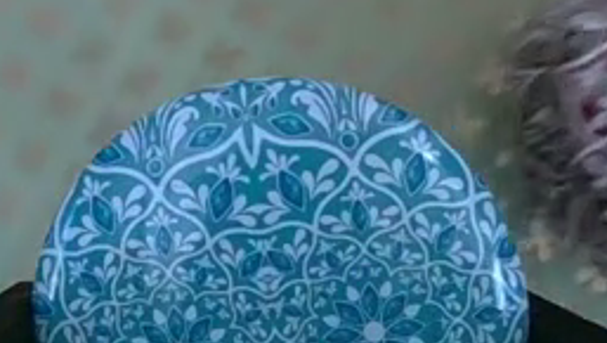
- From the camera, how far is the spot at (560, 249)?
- 14.7 cm
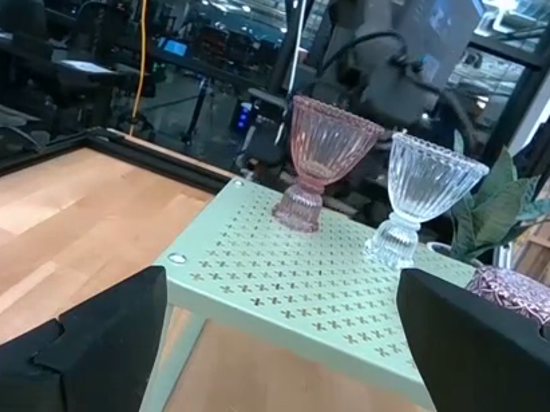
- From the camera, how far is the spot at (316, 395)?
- 37.7 cm
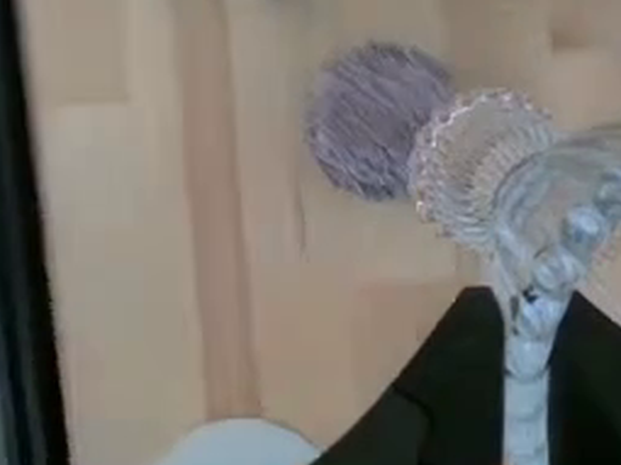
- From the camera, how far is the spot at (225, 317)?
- 36.9 cm
